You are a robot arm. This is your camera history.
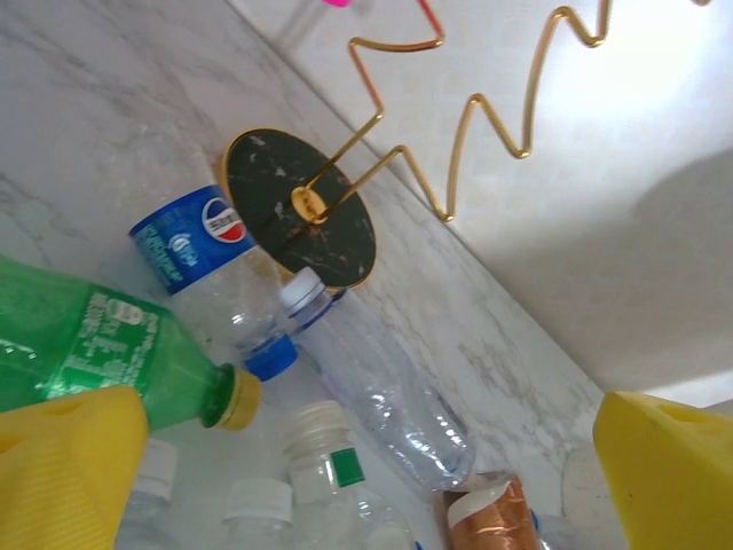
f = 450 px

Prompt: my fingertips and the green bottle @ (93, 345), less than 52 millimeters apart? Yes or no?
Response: no

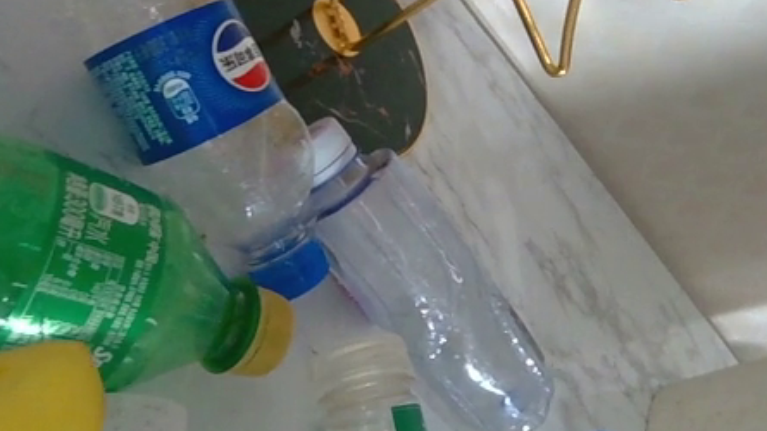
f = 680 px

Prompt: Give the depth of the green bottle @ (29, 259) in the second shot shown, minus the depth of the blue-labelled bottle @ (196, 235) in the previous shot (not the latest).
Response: -79 millimeters

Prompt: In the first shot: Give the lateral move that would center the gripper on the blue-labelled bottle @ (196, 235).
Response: 92 millimeters to the left

